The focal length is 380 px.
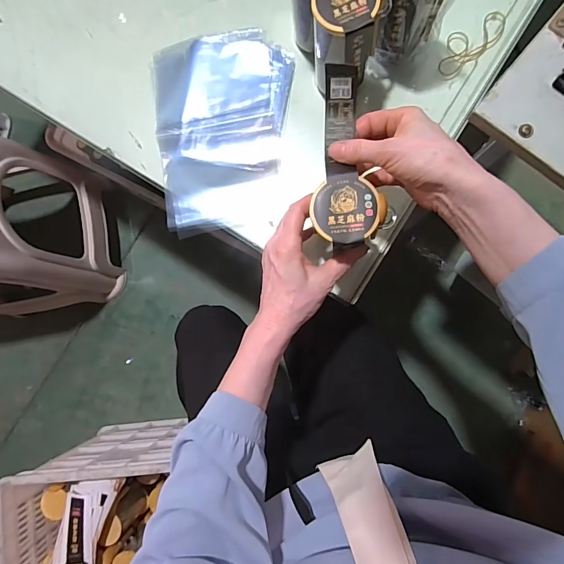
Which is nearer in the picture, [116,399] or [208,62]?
[208,62]

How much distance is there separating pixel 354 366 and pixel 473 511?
26.9 centimetres

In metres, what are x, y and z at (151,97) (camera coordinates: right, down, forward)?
(-0.179, -0.253, 0.522)

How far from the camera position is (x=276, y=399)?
2.202 ft

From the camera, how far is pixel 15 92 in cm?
54.3

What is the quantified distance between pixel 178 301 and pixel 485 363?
0.86 metres

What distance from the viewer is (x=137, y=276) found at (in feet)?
3.72

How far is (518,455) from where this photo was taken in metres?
0.92

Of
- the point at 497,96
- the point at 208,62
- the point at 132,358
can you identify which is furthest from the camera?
the point at 132,358

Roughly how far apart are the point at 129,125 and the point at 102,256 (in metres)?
0.60

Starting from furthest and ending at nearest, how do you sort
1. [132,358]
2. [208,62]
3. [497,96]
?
[132,358] > [208,62] > [497,96]

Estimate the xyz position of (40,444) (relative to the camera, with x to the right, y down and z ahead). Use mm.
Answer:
(-701, 472, 1134)

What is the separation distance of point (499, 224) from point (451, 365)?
818 millimetres

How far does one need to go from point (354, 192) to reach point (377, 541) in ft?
0.99

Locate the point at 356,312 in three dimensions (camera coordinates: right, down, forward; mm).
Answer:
(114, 45, 580)

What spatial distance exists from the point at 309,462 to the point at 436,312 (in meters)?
0.69

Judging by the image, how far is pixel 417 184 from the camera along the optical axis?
33.7 centimetres

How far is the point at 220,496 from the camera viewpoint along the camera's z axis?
34.9 cm

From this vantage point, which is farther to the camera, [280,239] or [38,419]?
[38,419]

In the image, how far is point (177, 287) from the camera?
3.703 feet

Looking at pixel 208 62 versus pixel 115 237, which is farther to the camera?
pixel 115 237

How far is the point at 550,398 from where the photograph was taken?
13.23 inches

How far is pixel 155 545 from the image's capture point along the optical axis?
329 millimetres
